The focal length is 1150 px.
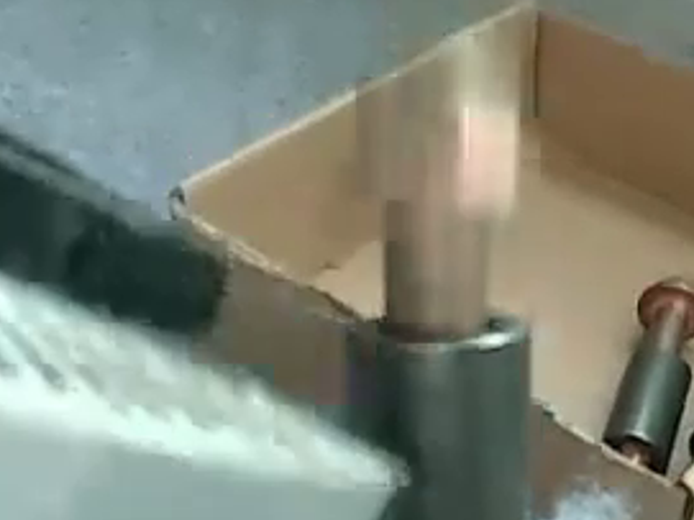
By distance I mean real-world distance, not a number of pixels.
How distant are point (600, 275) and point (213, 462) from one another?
278mm

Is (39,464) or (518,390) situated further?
(518,390)

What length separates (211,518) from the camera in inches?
3.26

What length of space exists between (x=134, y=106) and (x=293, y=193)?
0.432 feet

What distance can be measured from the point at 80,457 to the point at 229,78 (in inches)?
15.34

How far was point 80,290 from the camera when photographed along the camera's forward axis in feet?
0.397

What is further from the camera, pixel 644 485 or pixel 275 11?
pixel 275 11

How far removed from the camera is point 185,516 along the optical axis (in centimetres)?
8.1

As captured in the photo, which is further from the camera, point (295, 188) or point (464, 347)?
point (295, 188)

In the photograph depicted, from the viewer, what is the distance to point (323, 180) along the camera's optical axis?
0.332 m

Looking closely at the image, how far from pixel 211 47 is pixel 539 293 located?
0.196 m

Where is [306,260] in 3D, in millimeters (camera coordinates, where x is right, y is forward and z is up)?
(-12, 341, 0)

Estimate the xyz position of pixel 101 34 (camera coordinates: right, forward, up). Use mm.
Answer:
(-96, 482, 89)

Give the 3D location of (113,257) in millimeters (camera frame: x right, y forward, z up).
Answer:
(-23, 120, 0)

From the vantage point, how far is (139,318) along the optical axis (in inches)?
4.84

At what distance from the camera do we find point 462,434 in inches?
3.81

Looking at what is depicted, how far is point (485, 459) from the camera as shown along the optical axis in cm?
9.8

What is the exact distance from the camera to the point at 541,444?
234 millimetres

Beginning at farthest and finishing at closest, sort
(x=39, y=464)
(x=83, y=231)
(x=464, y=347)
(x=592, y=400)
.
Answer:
(x=592, y=400) > (x=83, y=231) > (x=464, y=347) > (x=39, y=464)

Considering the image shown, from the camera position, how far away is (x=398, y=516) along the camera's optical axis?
10.0cm

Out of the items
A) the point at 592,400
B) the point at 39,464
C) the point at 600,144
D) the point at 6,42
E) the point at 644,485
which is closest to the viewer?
the point at 39,464

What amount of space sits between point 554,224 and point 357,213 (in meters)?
0.066

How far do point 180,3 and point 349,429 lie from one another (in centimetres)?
42.6
